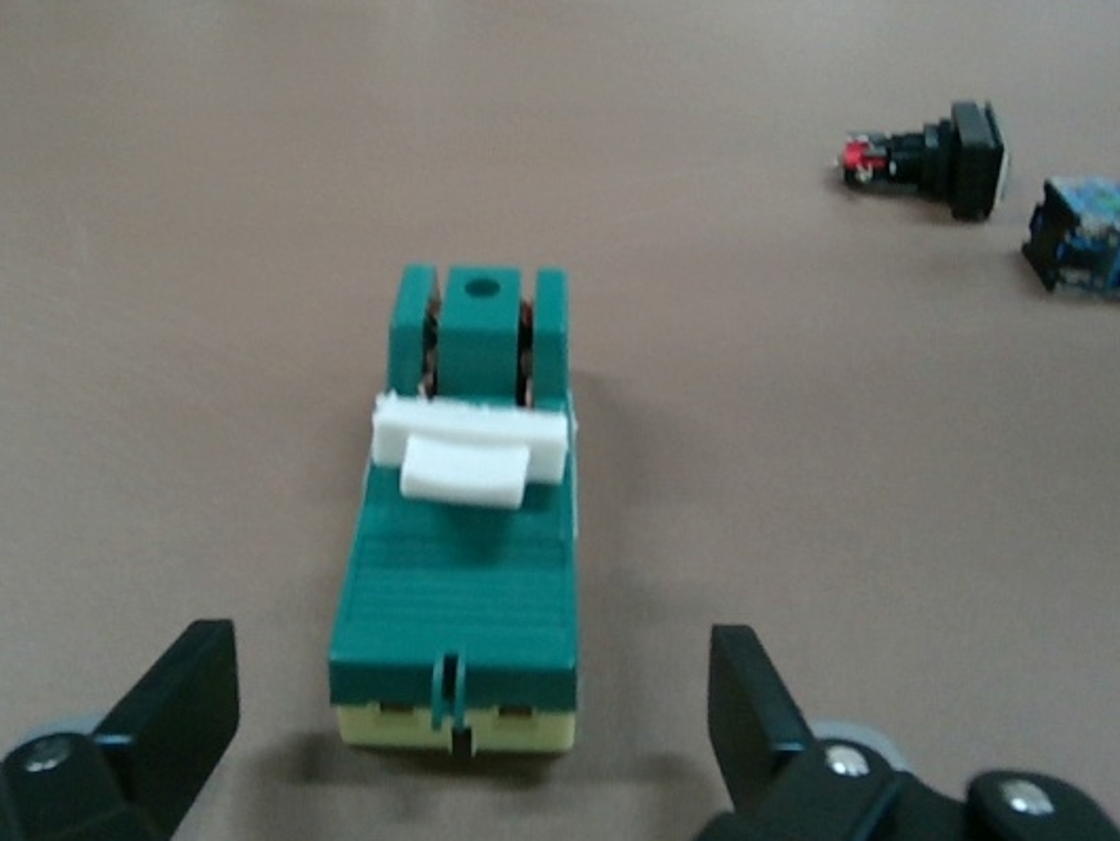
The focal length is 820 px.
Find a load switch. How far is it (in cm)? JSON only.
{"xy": [465, 542], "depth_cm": 15.5}
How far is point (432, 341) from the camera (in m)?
0.193
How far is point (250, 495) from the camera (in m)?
0.204
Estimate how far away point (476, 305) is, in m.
0.190
